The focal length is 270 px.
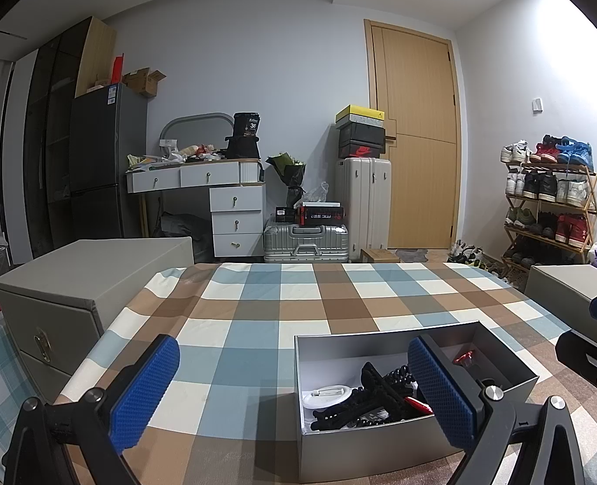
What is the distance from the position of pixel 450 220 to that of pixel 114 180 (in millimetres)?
2790

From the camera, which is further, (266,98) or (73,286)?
(266,98)

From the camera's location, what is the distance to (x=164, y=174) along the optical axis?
1563 millimetres

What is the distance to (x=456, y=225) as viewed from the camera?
7.279 ft

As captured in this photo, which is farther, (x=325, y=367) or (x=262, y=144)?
(x=262, y=144)

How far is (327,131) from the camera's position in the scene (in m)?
2.00

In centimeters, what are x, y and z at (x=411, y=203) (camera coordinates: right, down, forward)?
(98.5, -35.1, 218.6)

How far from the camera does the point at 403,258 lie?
202.9cm

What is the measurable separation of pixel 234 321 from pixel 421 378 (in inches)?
11.47

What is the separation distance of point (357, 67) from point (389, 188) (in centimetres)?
115.1

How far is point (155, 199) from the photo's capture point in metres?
1.95

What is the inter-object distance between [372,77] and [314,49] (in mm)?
537

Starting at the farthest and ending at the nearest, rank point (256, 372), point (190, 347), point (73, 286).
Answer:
point (73, 286) > point (190, 347) > point (256, 372)

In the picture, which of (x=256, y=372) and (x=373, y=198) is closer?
(x=256, y=372)

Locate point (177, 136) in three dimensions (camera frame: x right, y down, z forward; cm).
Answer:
(-96.3, -86.7, 189.1)

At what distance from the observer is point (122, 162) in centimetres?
156.3

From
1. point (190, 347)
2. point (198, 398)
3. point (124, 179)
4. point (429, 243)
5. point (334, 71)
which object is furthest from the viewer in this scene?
point (429, 243)

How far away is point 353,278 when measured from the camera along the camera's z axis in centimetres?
48.8

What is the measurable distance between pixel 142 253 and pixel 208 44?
2.18 meters

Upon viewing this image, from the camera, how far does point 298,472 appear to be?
13.2 centimetres

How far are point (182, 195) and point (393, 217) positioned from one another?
69.50 inches

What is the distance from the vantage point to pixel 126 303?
344mm

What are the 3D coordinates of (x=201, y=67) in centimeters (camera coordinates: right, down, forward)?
(-79.0, -147.5, 179.9)
